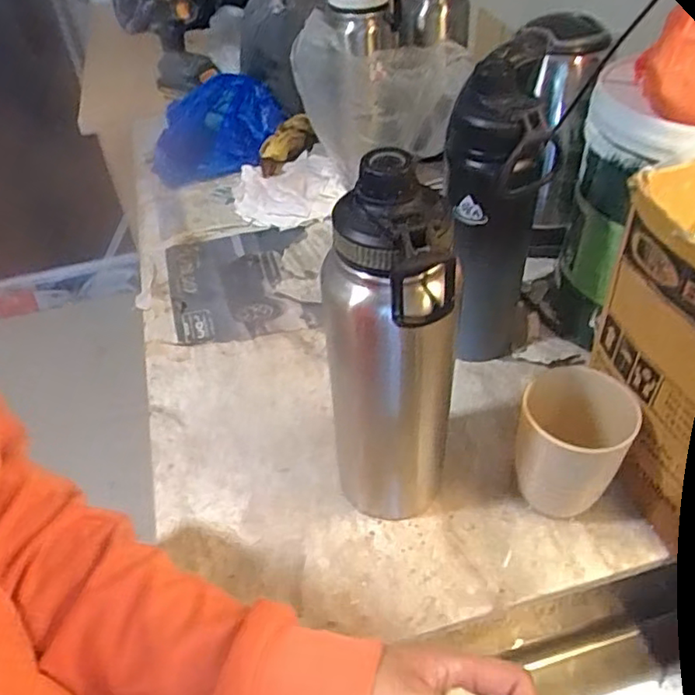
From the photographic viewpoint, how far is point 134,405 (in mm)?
2112

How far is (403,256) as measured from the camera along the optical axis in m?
0.320

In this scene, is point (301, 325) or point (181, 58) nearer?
point (301, 325)

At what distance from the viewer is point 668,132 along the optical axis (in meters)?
0.450

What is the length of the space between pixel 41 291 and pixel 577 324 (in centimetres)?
197.0

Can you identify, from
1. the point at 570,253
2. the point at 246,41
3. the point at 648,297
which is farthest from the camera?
the point at 246,41

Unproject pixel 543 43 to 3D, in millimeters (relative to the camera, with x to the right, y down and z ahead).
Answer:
(191, -296, 600)

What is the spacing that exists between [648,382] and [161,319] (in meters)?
0.483

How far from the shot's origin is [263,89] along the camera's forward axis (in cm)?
97.0

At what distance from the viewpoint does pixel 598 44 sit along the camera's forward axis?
58.9 centimetres

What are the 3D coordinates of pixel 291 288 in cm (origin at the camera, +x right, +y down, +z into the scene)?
(-6.4, -6.7, 69.7)

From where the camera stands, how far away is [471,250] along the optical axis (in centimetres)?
52.6

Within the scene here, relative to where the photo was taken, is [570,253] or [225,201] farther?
[225,201]

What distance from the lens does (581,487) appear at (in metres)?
0.451

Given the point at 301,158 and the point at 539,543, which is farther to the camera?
the point at 301,158

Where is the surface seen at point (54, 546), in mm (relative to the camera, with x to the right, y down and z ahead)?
(-147, 100, 309)

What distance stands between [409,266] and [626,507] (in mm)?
295

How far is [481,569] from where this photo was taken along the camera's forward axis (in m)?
0.461

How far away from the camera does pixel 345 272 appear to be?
1.147 feet

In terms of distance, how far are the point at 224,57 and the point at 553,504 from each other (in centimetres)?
94.4

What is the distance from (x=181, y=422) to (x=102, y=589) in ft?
0.945

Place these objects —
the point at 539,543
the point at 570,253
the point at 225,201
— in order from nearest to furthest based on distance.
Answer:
the point at 539,543 < the point at 570,253 < the point at 225,201

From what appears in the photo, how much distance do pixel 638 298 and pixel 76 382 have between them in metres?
2.014
